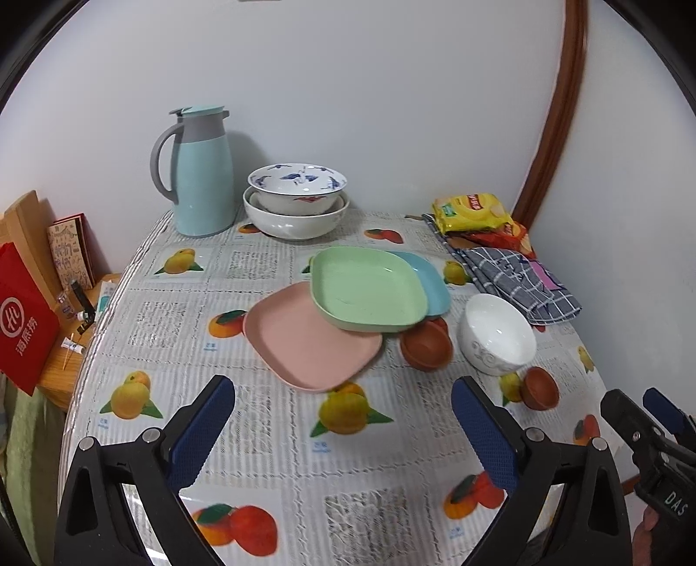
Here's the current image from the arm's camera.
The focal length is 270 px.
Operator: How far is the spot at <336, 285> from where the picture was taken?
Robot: approx. 348 millimeters
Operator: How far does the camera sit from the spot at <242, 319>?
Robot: approx. 323 millimeters
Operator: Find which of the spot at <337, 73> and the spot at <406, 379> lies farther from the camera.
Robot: the spot at <337, 73>
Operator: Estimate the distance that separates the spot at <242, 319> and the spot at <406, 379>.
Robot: approx. 216 millimeters
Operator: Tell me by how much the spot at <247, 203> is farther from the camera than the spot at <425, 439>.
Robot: approx. 154 millimeters
